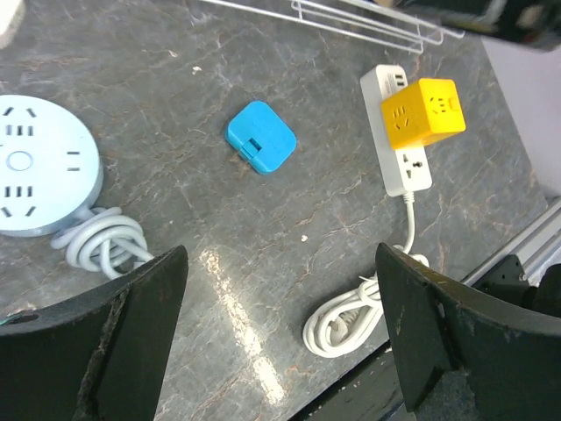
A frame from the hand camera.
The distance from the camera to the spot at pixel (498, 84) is 57 centimetres.
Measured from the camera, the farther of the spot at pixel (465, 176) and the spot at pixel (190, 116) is the spot at pixel (465, 176).
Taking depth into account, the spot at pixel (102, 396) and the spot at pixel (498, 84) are 68 centimetres apart.
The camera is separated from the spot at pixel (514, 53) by 57 centimetres.
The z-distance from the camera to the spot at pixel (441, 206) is 47 centimetres.
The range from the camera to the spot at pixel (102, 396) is 8 centimetres.
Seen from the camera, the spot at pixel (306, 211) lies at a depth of 37 centimetres.
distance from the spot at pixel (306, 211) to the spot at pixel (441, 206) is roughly 21 centimetres
